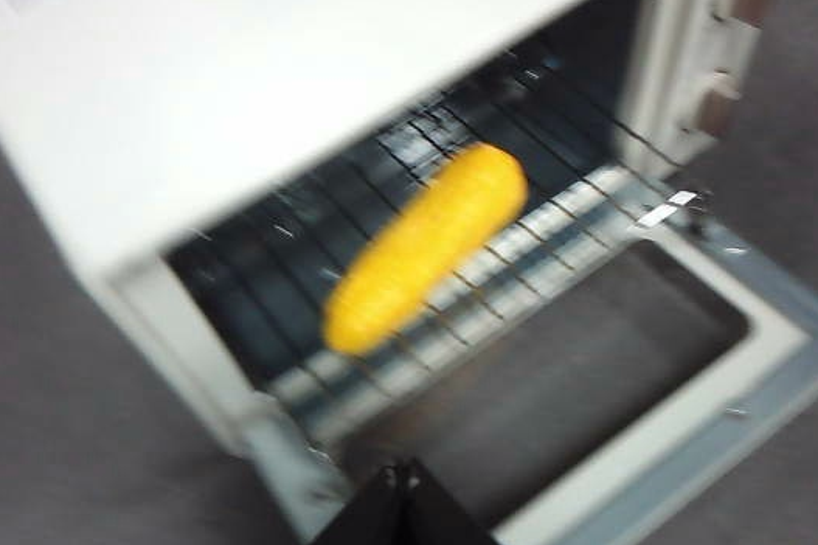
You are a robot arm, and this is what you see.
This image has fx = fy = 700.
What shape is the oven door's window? It is a rectangle with rounded corners.
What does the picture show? A blurry view from above a black gripper shows a yellow ear of corn on the wire rack of a white toaster oven with its door open.
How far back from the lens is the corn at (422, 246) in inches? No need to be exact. 13 inches.
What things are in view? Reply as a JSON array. ["toaster oven", "open oven door", "wire rack", "yellow corn", "oven knobs", "black gripper", "grey surface"]
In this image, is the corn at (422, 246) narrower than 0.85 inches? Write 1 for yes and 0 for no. 0
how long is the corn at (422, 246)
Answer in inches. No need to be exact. 5 inches.
